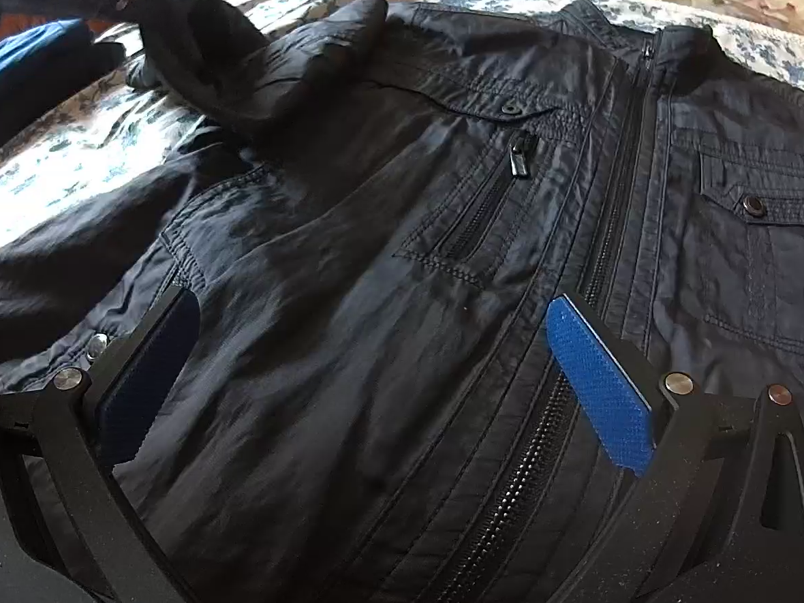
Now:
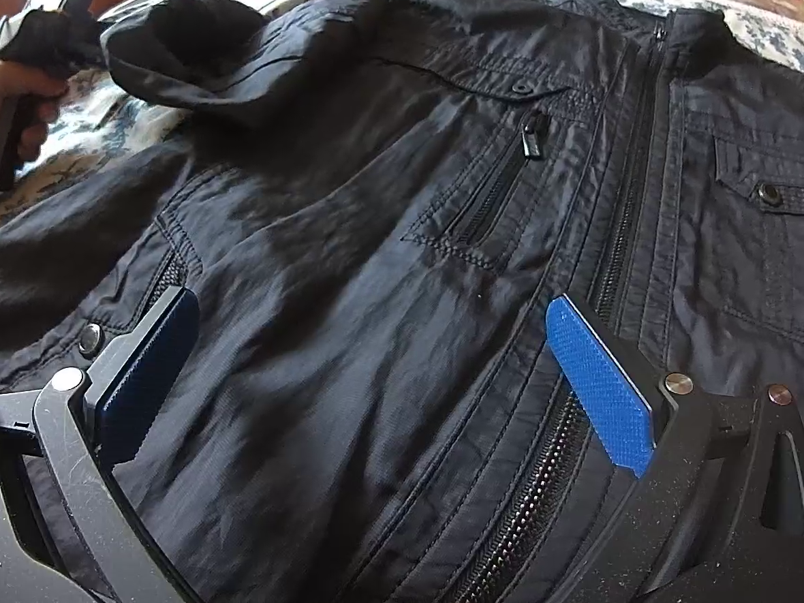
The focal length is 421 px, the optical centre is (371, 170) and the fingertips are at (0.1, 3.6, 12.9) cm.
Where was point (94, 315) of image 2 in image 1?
[101, 325]
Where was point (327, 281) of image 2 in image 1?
[321, 294]
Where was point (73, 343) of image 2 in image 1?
[81, 352]
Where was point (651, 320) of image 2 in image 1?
[631, 331]
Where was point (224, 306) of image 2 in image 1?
[225, 317]
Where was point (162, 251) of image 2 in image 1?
[166, 265]
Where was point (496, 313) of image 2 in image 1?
[481, 324]
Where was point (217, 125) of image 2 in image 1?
[218, 147]
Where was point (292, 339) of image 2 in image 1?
[289, 347]
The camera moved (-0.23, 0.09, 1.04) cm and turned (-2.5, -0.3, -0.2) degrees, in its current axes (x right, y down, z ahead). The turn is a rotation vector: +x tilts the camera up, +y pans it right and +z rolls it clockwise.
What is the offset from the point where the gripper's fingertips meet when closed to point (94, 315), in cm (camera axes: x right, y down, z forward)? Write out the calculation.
Match in image 1: (101, 325)
Lens distortion: significant, but it mostly cancels in the depth
With the camera's turn undone = (101, 325) rotated by (2.5, 0.3, 0.2) degrees = (108, 303)
Shift in x = 108 - 94 = 14 px
Pixels from centre = 108 - 371 = -263 px
Depth = (focal length * move right - pixels from centre * move ahead) / shift = (421 * (-0.23) - (-263) * 1.04) / 14 = (-96.83 - (-273.52)) / 14 = 176.69 / 14 = 12.6 cm
Right of the camera ≈ -10.4 cm
Down from the camera ≈ 5.4 cm
From the fingertips = (right, down, depth) - fingertips = (-10.4, 5.4, 12.6) - (0.1, 3.6, 12.9) = (-10.5, 1.8, -0.3) cm
If I closed now, would that point be between the fingertips? no
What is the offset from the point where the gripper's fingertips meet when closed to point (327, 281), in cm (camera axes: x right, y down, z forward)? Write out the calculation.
Match in image 1: (321, 294)
Lens distortion: small
With the camera's turn undone = (321, 294) rotated by (2.5, 0.3, 0.2) degrees = (323, 274)
Shift in y = 274 - 281 = -7 px, too small to triangulate
Depth ≈ 14.5 cm
Right of the camera = (x - centre x) * depth / focal length = (327 - 371) * 14.5 / 421 = -1.5 cm
Down from the camera = (y - centre y) * depth / focal length = (281 - 170) * 14.5 / 421 = 3.8 cm
From the fingertips = (right, down, depth) - fingertips = (-1.5, 3.8, 14.5) - (0.1, 3.6, 12.9) = (-1.6, 0.2, 1.6) cm
If I closed now, would that point be between the fingertips? maybe
